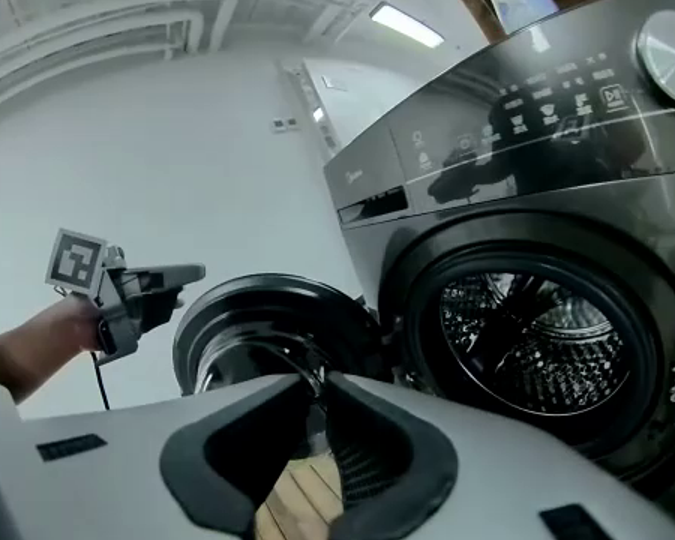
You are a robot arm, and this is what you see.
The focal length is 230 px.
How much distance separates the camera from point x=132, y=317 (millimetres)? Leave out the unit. 215
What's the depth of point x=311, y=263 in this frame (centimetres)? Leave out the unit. 154.6
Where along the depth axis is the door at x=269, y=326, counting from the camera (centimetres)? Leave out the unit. 37.7
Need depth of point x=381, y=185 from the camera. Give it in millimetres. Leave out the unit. 305
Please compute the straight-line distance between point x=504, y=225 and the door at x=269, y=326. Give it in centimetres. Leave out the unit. 36.4
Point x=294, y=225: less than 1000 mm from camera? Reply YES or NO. NO
